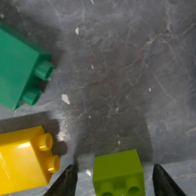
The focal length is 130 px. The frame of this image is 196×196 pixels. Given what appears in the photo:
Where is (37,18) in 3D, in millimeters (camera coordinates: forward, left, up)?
(74, 31, 39)

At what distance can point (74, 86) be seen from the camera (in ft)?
0.275

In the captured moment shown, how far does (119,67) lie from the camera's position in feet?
0.258

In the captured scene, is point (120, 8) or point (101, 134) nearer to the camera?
point (120, 8)

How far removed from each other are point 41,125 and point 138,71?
71 mm

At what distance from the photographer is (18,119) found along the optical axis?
93 millimetres

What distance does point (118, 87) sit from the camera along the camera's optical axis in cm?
8.3

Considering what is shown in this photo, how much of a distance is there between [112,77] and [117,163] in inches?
2.10

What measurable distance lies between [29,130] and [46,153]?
0.017 meters

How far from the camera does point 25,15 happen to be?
0.243 ft

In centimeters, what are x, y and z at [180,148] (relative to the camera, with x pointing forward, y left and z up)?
(9.4, -6.3, -3.6)

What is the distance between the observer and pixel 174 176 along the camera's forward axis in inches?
4.02

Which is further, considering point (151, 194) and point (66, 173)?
point (151, 194)

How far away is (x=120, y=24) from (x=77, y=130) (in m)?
0.068

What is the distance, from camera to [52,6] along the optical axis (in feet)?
0.235

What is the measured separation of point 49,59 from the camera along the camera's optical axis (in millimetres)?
78

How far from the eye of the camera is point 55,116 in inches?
3.58

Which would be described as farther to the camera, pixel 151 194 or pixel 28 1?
pixel 151 194

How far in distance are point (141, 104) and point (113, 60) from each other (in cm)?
3.2

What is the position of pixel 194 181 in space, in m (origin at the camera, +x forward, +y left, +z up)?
(0.103, -0.083, -0.067)

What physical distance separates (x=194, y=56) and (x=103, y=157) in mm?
87
